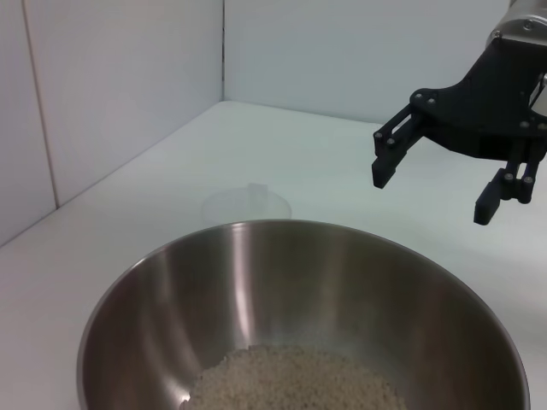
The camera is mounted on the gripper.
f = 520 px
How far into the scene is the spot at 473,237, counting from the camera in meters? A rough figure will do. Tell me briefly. Depth: 0.53 m.
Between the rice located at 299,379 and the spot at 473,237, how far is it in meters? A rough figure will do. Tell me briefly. Somewhere around 0.27 m.
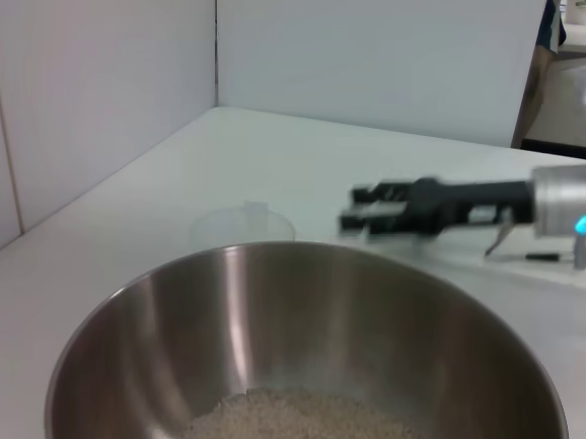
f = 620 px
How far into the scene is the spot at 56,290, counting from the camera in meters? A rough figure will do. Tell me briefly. Depth: 0.47 m.
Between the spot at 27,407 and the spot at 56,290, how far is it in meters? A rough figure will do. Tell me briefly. Somewhere around 0.12 m.
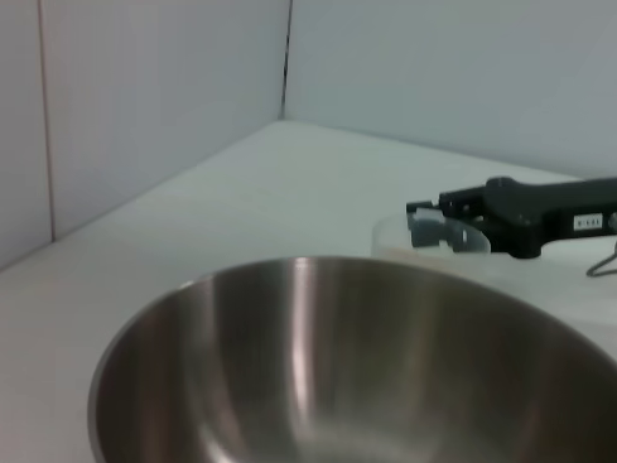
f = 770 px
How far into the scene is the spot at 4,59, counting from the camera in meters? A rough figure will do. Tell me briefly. Depth: 0.49 m.
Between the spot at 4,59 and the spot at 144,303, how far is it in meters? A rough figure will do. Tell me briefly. Somewhere around 0.18 m.
